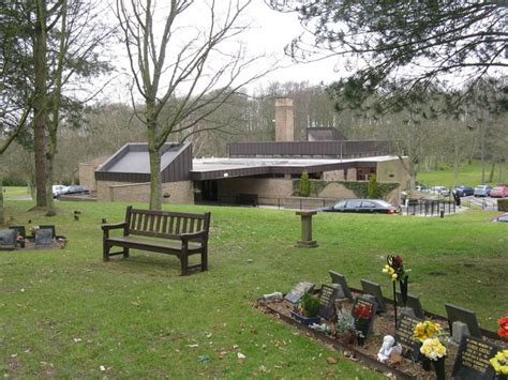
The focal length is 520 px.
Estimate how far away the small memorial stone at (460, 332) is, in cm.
502.7
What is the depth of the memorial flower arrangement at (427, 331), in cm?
441.0
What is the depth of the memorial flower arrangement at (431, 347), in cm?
415.2
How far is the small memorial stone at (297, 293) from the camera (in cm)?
656.4
